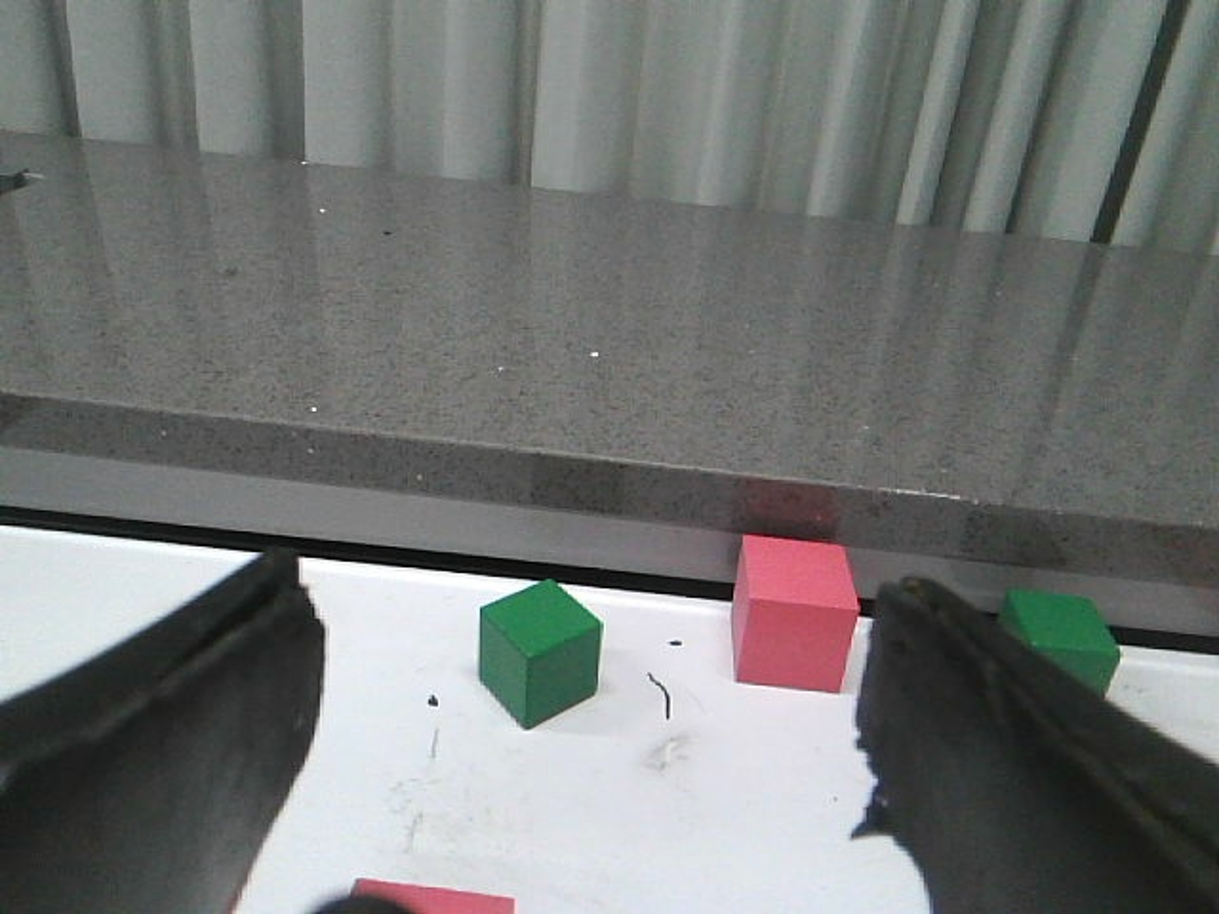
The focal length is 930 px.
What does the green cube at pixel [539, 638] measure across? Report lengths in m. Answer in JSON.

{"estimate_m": 0.072}

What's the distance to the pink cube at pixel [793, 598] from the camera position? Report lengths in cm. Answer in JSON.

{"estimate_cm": 50.7}

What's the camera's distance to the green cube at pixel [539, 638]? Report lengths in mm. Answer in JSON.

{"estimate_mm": 479}

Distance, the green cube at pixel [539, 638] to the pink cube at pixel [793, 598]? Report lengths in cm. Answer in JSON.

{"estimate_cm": 13.9}

